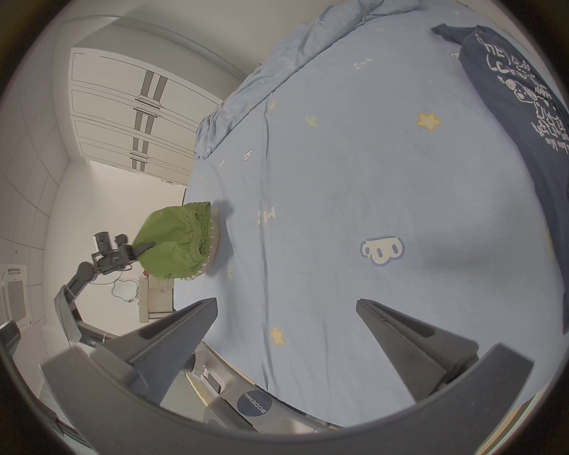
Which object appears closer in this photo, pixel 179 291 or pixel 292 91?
pixel 292 91

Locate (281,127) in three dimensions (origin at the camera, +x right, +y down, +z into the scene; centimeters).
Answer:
(-0.8, -26.3, 36.3)

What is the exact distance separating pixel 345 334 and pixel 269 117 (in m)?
0.56

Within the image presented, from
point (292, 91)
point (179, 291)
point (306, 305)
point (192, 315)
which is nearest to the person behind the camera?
point (192, 315)

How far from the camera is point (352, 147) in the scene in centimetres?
21.9

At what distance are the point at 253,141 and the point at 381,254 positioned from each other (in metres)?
0.47

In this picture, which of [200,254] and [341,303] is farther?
[200,254]

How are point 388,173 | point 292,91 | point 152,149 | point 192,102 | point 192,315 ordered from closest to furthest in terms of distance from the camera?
1. point 192,315
2. point 388,173
3. point 292,91
4. point 192,102
5. point 152,149

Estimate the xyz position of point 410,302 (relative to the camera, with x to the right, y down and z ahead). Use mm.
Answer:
(143, 84, 132)

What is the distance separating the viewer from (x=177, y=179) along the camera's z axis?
1.92 metres

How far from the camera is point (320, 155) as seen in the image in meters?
0.26

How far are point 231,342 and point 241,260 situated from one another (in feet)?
0.74

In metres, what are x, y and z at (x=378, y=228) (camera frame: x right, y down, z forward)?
(0.120, 0.002, 0.176)

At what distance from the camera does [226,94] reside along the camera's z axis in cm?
95.5

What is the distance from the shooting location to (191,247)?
39.7 centimetres

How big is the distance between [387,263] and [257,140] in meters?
0.46

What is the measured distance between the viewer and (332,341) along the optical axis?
0.18m

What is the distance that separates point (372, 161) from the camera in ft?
0.64

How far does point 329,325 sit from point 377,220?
0.16 m

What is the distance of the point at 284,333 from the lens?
0.778 ft

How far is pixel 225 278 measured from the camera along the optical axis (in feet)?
1.32

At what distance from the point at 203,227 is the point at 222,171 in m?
0.27

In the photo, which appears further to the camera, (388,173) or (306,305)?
(306,305)
